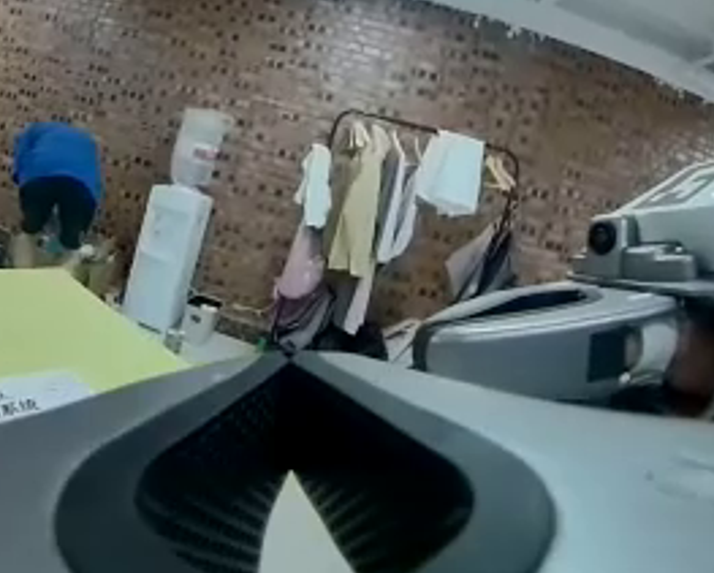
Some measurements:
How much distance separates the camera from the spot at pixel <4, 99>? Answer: 210 centimetres.
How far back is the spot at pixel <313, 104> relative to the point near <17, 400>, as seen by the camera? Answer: 194 centimetres.
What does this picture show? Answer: A tilted, wide-angle view of a room with a brick wall, where a person in a blue top bends over near a water dispenser, clothes hang on a rack, and grey equipment fills the foreground.
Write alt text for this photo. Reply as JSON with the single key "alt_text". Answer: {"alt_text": "Tilted view past grey equipment toward a brick wall with a clothes rack, a white water dispenser and a person in blue bending over."}
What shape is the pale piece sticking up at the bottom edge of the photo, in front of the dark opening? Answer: A pointed, narrow triangle
